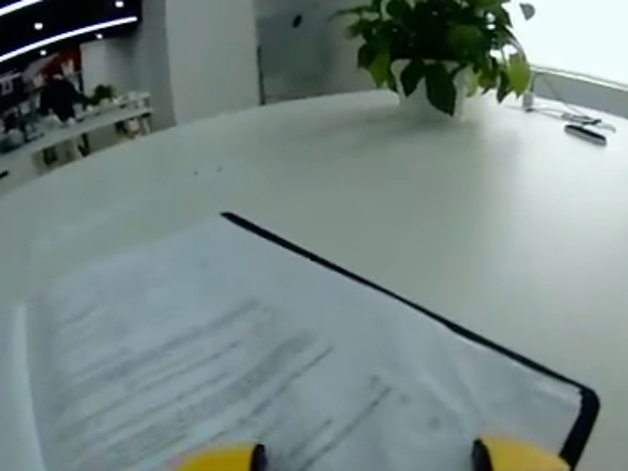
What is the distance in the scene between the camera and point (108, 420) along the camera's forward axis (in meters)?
0.129

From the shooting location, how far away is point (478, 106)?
92.4cm

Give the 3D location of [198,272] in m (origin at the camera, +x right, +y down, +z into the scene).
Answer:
(-0.076, 0.023, 0.233)

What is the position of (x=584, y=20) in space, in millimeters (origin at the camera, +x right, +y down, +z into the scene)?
(1483, -1334, 1461)

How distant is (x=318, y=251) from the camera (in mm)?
259

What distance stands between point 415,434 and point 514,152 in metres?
0.492

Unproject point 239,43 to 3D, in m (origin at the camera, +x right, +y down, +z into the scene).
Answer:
(-0.627, -1.504, 2.598)

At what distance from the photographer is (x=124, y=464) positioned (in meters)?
0.110

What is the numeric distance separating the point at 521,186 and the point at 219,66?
2.722 metres

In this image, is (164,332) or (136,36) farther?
(136,36)

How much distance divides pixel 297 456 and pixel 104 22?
732.1 centimetres

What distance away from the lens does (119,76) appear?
5.590 metres

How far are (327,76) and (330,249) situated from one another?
10.044 ft

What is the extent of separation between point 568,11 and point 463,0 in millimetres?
1732

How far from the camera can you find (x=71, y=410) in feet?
0.438

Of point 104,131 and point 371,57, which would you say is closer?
point 371,57

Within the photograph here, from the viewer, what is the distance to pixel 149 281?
0.751ft

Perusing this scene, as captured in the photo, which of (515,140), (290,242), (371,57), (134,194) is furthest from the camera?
(371,57)

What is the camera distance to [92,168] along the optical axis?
65.4 cm

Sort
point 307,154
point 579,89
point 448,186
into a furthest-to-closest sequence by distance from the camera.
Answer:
point 579,89 > point 307,154 > point 448,186

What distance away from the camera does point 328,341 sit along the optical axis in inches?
6.45

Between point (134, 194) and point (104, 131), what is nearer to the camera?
point (134, 194)

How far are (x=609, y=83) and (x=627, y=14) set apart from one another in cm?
47.7
